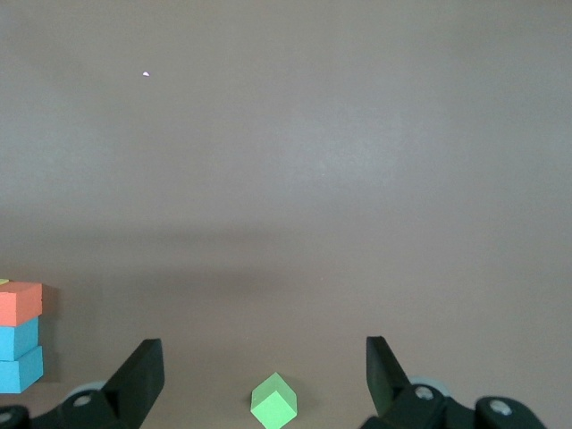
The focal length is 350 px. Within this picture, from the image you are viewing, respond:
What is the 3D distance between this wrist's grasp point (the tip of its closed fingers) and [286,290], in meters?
0.485

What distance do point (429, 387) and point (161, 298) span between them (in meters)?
0.615

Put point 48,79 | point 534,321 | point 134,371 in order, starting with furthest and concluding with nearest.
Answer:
point 534,321
point 48,79
point 134,371

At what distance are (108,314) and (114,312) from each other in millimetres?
13

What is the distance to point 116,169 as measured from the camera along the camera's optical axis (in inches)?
24.43

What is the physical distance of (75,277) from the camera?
0.638 metres

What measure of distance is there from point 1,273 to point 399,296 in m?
0.743

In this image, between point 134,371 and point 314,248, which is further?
point 314,248

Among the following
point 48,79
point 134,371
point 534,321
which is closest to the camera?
point 134,371

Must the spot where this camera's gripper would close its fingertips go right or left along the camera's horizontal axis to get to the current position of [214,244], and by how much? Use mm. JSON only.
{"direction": "left", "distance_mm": 125}

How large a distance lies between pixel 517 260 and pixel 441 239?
0.149m

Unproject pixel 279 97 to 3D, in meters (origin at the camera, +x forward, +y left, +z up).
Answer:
(0.610, 0.016, 0.209)

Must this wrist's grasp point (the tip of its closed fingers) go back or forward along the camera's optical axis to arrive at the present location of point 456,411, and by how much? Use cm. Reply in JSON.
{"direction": "back", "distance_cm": 6.2}

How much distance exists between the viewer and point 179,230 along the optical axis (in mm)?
631

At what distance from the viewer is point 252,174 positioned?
2.043 ft

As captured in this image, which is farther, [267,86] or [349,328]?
[349,328]

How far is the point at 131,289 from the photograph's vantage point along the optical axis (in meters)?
0.641

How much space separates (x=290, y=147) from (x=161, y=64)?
270 mm

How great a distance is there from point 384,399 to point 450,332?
2.009 ft

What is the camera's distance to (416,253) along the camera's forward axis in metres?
0.636

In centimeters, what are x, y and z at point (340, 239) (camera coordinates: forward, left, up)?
(63.4, -9.5, -4.2)

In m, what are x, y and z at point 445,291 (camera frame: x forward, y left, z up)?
(0.643, -0.294, -0.142)

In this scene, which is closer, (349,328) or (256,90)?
(256,90)

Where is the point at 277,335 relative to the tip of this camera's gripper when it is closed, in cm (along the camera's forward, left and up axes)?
(48.7, 0.9, -16.6)

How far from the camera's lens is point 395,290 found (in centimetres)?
64.2

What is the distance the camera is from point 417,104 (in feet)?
2.005

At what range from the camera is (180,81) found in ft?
1.992
